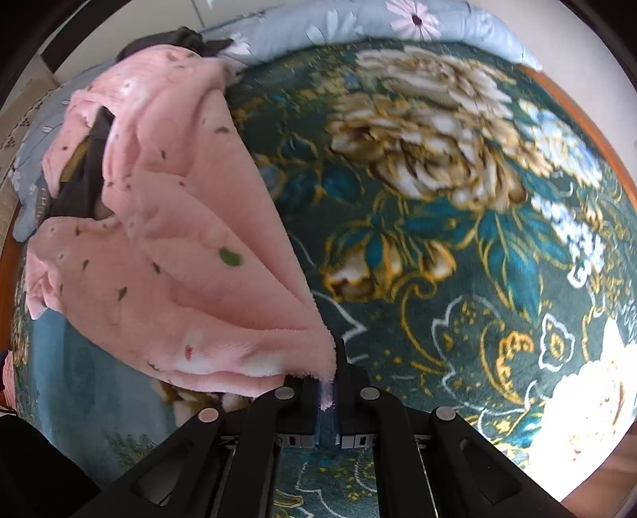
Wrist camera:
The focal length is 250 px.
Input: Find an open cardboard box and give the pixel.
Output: I can't find the open cardboard box in this picture.
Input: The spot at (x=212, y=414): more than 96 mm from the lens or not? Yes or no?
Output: no
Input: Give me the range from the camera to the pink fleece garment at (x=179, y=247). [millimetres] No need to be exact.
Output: 135 mm
